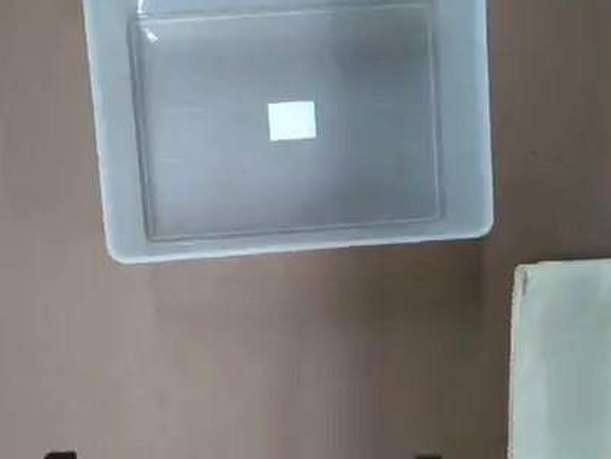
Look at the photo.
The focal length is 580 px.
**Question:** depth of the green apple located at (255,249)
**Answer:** I can't tell, because I don't see any green apple.

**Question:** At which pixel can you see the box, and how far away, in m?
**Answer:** (287,243), 0.491 m

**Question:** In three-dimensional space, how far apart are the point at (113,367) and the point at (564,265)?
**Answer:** 0.471 m

